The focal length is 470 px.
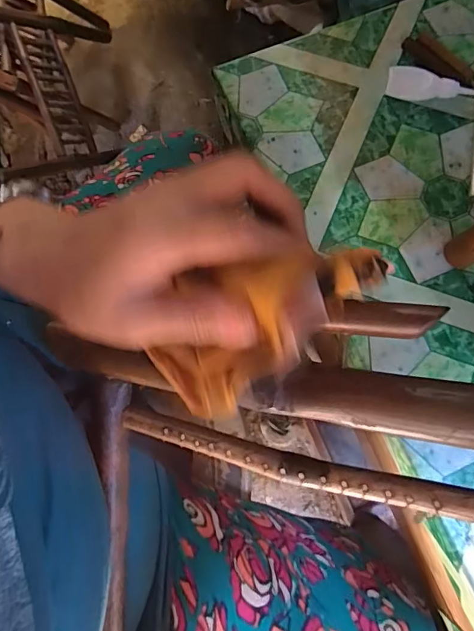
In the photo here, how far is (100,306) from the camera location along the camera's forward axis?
0.22 m

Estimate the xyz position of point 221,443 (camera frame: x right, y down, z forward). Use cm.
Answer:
(-0.9, 7.3, 30.0)

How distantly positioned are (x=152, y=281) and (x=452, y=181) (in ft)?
0.97

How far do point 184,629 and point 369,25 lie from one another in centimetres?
52.8

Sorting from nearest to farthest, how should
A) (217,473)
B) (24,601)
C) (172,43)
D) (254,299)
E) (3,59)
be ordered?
(254,299)
(24,601)
(217,473)
(3,59)
(172,43)

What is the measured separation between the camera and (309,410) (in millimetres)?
263

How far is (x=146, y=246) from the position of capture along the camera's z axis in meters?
0.20

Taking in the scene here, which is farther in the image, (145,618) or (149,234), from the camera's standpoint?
(145,618)

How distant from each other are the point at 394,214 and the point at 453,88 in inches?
5.08

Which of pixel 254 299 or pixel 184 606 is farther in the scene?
pixel 184 606

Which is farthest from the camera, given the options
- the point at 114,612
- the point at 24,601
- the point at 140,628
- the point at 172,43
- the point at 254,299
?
the point at 172,43

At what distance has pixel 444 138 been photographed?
38.7cm

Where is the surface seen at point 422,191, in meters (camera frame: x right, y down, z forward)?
(0.154, -0.105, 0.379)

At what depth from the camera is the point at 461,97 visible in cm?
38.6

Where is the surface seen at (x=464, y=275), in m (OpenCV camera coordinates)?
(0.178, -0.035, 0.369)

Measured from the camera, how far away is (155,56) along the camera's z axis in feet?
3.20

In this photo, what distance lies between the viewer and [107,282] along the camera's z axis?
0.692 ft

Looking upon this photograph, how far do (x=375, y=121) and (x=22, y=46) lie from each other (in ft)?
2.09

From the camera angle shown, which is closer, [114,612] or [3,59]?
[114,612]

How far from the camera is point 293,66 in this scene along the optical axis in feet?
1.30

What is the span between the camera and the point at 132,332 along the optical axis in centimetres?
22.0

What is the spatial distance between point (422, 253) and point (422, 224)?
0.03m

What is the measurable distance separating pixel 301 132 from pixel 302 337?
0.26 metres
